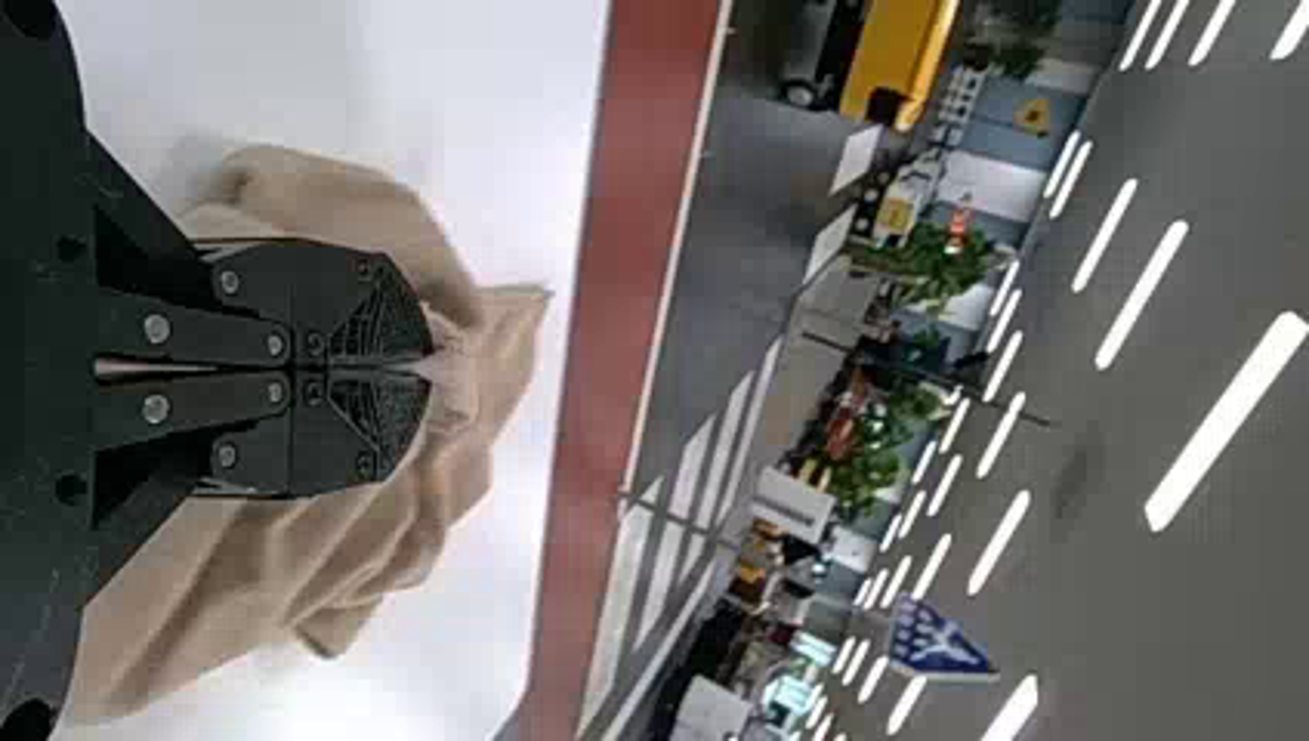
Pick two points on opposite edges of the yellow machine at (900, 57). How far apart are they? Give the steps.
Actual size ≈ 41.4 cm
Endpoints: (861, 45), (937, 69)
Size in the image = √((937 − 861)² + (69 − 45)²) = 80 px
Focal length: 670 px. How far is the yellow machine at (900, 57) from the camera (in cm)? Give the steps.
Depth = focal length × actual size / size in the image = 670 × 41.4 / 80 = 346.7 cm
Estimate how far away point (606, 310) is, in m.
2.784
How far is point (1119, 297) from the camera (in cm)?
593.6
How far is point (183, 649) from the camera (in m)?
0.327
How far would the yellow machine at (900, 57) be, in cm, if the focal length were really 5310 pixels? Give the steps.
Depth = focal length × actual size / size in the image = 5310 × 41.4 / 80 = 2747.9 cm
